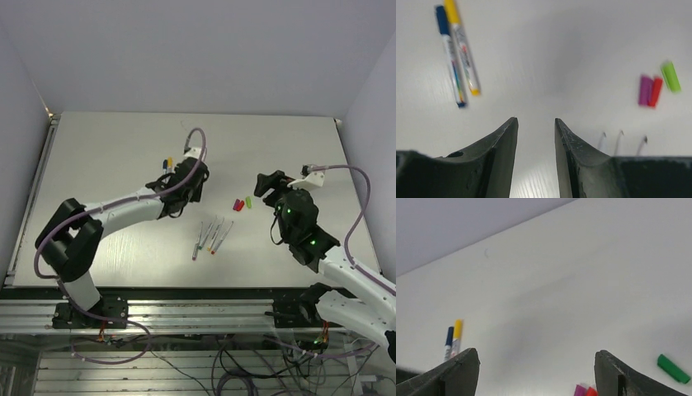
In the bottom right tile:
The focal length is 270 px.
Prompt: how far do I still have to push forward to be even with the green cap @ [673, 368]
(Unit: millimeters) A rough figure will do.
Response: ~77 millimetres

Prompt: Give the horizontal offset in the image from the fingertips to the green cap @ [673, 368]. (Unit: millimeters) A rough figure will do.
Response: 149 millimetres to the right

